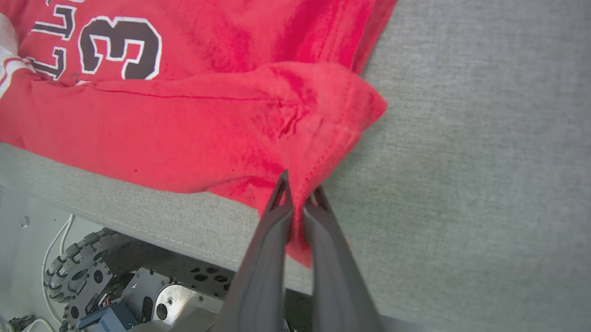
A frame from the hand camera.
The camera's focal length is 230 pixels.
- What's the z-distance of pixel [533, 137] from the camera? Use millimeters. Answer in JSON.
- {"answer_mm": 93}
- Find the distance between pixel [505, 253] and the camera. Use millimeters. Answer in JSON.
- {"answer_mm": 98}
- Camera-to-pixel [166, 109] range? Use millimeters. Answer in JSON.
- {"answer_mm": 138}
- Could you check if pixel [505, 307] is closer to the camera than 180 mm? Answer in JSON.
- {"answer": true}
